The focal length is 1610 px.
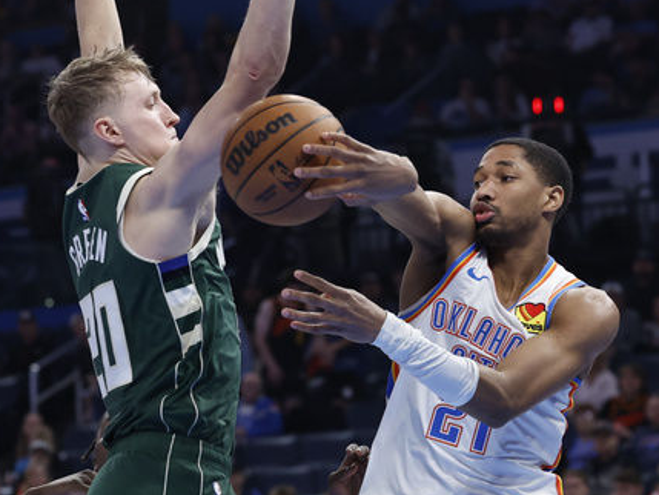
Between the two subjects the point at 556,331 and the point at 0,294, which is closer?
the point at 556,331

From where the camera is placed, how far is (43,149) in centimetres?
2151

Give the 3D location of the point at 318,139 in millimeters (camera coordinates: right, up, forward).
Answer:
(-32, 323, 4811)

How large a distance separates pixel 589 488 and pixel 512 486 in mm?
7642

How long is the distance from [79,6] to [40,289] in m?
13.9

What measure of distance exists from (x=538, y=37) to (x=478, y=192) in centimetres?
1465

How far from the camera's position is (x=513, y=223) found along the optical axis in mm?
5619

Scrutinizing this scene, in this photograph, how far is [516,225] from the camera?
5.62 meters

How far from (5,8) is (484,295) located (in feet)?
71.1

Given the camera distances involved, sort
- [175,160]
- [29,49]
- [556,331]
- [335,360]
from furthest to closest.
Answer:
[29,49] → [335,360] → [556,331] → [175,160]

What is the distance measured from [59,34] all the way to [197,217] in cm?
2068

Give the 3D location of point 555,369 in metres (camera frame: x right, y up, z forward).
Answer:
(0.73, -0.39, 5.17)

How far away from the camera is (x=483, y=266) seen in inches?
220

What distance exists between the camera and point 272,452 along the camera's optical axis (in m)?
15.2

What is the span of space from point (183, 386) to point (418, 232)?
1235 mm

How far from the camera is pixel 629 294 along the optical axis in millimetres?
15799

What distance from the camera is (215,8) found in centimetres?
2375

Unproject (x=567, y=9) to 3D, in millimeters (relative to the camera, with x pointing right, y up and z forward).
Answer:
(3025, 3014, 20512)

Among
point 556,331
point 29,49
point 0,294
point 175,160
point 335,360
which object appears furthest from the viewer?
point 29,49

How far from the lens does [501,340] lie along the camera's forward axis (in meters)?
5.45

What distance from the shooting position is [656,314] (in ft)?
50.4

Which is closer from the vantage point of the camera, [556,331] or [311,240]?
[556,331]

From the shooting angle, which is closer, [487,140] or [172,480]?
[172,480]
